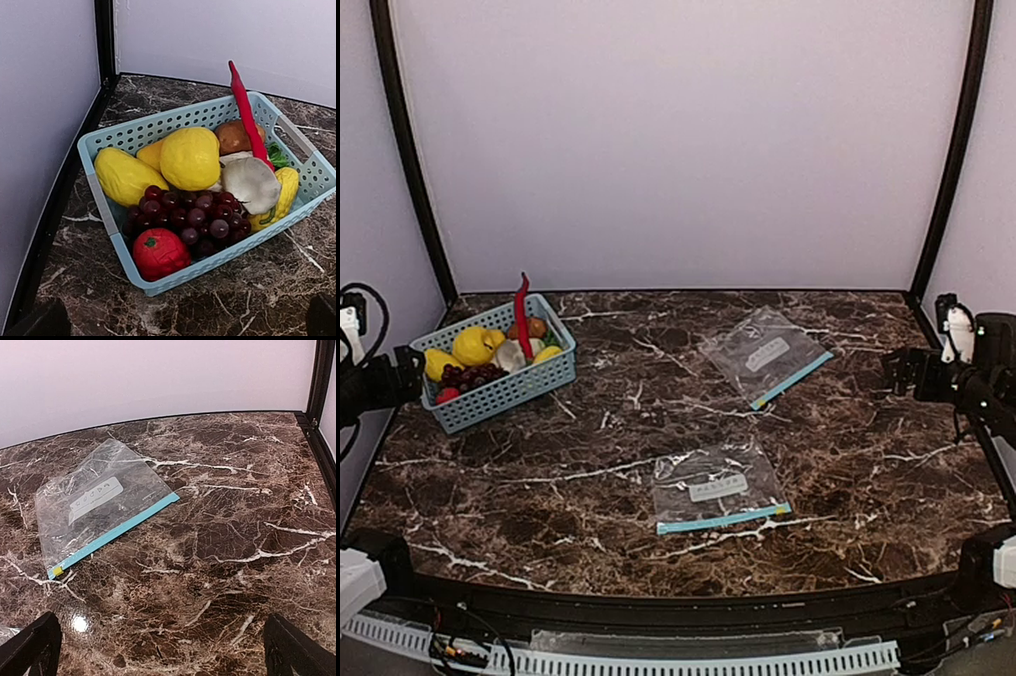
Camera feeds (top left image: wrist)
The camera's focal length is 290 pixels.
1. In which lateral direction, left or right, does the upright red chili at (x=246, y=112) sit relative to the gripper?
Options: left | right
right
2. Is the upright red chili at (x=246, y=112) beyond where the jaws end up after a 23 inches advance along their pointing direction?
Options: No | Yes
No
